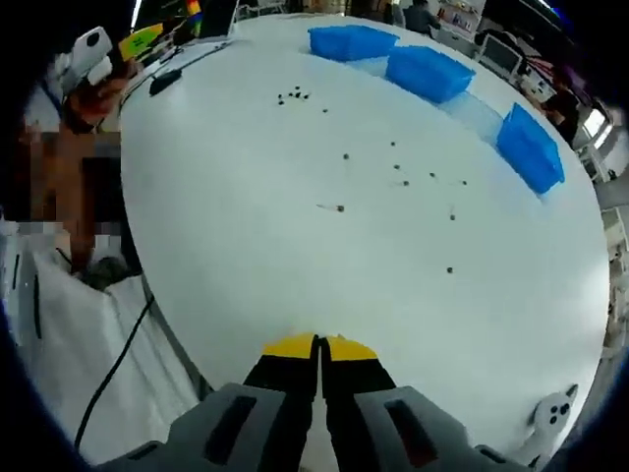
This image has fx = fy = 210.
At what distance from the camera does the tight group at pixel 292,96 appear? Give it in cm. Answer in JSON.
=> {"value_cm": 22.5}
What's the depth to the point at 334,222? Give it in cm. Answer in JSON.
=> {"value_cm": 15.6}
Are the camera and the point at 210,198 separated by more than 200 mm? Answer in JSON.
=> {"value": false}
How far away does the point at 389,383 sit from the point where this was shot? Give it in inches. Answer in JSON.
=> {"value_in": 2.4}
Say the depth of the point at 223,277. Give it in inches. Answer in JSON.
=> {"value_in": 5.6}
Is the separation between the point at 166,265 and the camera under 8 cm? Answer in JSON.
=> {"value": false}
